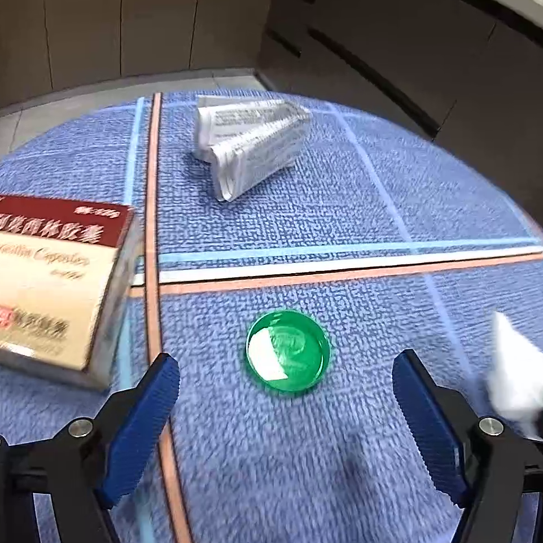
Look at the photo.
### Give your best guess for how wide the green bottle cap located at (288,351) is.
approx. 1.5 inches

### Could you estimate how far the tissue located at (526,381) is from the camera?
approx. 4.4 inches

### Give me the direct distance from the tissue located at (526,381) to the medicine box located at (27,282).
approx. 8.0 inches

